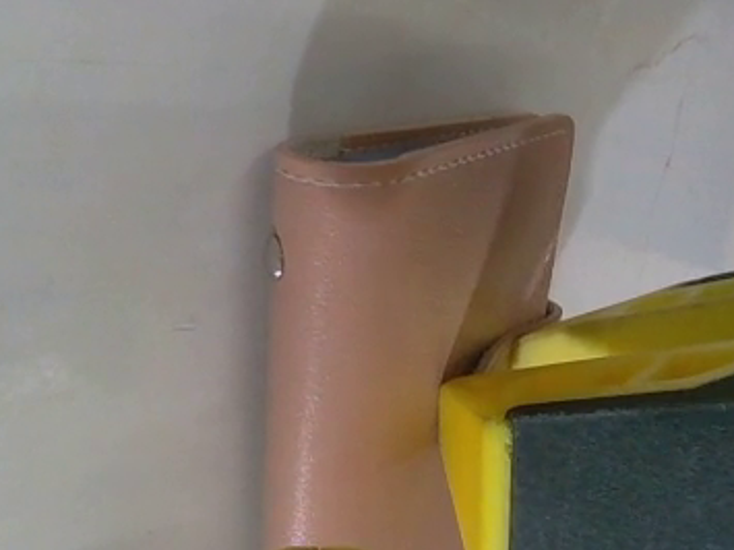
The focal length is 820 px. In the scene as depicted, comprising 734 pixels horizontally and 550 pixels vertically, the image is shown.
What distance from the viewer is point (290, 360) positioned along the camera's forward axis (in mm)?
121

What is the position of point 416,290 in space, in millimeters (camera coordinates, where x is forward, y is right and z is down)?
(126, 7, 2)

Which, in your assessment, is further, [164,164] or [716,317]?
[716,317]

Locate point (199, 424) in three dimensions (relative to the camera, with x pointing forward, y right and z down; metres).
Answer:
(0.127, -0.027, 0.024)

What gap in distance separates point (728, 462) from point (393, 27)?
8.2 centimetres

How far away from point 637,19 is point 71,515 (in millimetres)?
167

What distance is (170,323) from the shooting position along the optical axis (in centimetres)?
11.6

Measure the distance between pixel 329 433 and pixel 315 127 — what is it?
47 mm

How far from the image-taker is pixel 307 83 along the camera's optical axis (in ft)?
0.404

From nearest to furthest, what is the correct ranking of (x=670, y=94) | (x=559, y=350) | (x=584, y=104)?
(x=559, y=350)
(x=584, y=104)
(x=670, y=94)

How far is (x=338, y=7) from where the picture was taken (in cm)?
12.3

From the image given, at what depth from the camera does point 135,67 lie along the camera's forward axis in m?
0.100

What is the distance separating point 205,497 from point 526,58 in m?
0.105

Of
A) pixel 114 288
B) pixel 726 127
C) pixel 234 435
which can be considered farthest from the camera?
pixel 726 127

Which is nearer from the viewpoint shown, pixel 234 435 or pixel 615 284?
pixel 234 435

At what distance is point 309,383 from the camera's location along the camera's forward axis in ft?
0.394

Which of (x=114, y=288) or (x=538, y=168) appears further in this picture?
(x=538, y=168)

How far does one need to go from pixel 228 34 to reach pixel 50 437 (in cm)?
5.9

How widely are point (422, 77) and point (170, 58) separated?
54 mm

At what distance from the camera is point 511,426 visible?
113 millimetres

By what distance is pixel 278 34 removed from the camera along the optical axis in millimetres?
116

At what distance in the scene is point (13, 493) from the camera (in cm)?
10.4

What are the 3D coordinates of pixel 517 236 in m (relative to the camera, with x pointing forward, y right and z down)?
(0.152, 0.027, -0.007)
